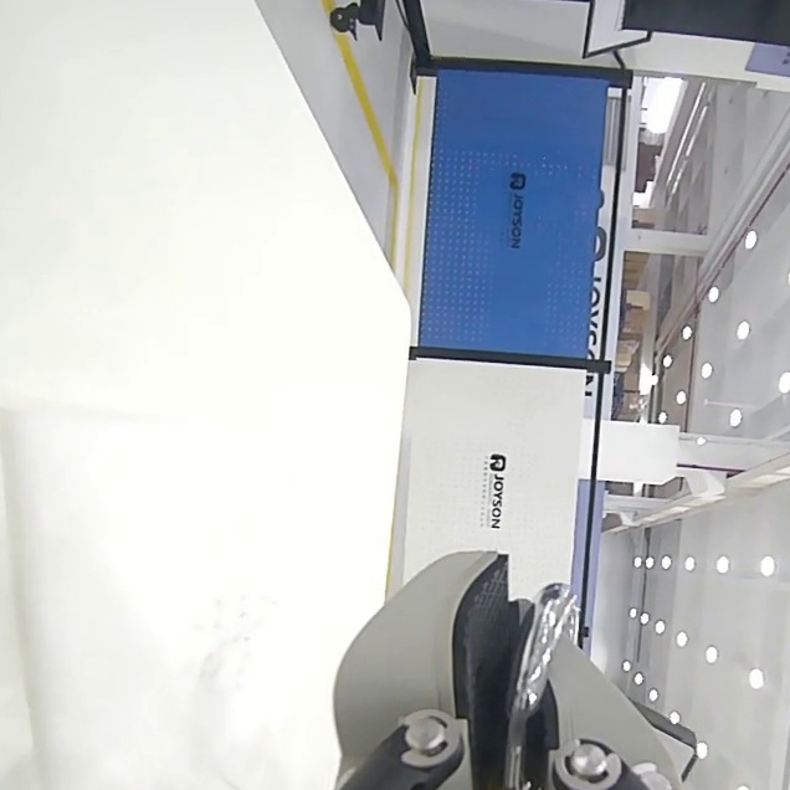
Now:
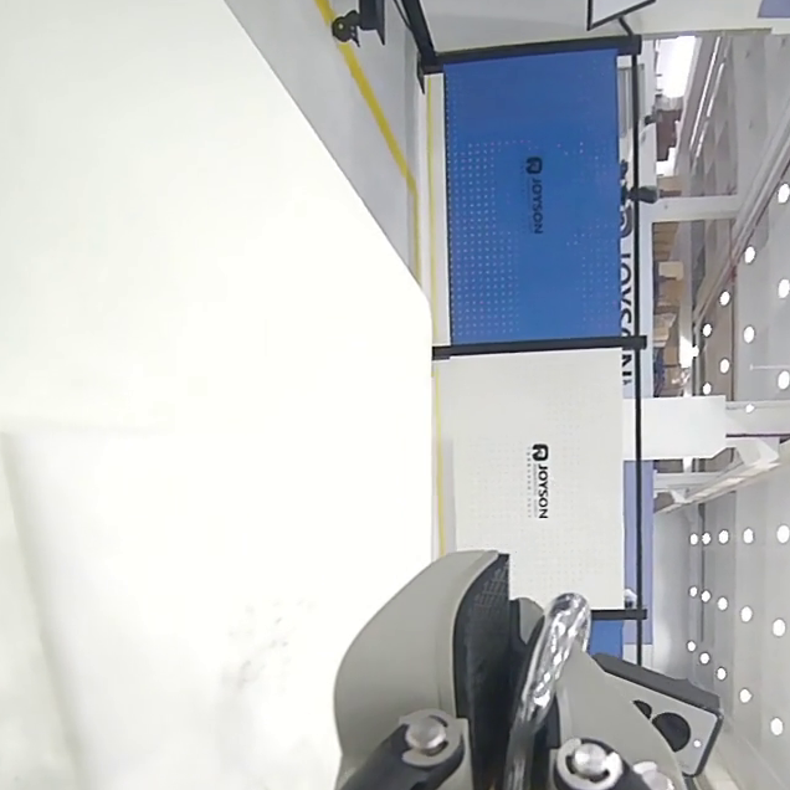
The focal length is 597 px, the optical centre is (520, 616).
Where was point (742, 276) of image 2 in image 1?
[704, 313]
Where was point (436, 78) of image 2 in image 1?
[429, 81]
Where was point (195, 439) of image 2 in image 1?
[183, 425]
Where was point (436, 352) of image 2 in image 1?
[410, 353]
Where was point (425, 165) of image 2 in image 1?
[409, 165]
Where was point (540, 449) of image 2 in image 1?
[498, 459]
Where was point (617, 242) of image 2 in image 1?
[591, 266]
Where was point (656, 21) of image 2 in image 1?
[648, 59]
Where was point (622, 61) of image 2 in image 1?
[613, 92]
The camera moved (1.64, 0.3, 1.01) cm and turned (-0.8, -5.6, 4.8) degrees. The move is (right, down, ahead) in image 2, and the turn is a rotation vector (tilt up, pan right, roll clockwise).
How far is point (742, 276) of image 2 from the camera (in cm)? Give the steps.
Match in image 1: (704, 313)
Lens distortion: too large to triangulate
Depth ≈ 864.3 cm
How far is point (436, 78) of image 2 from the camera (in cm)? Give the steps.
Match in image 1: (429, 81)
Lens distortion: too large to triangulate
Depth ≈ 278.8 cm
